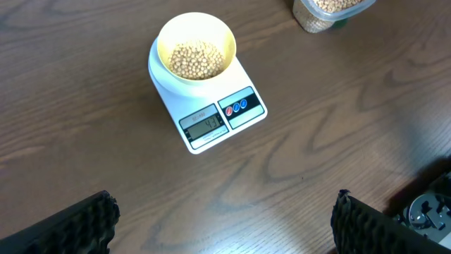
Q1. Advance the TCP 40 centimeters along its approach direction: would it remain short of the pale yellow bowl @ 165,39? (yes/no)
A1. No

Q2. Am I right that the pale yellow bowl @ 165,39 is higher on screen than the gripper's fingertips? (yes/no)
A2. Yes

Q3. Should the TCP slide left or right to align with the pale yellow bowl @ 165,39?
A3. Left

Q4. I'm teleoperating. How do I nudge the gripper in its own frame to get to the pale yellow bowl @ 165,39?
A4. Left: 9.7 centimeters; up: 3.8 centimeters; forward: 31.1 centimeters

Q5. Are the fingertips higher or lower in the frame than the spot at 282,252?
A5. Higher

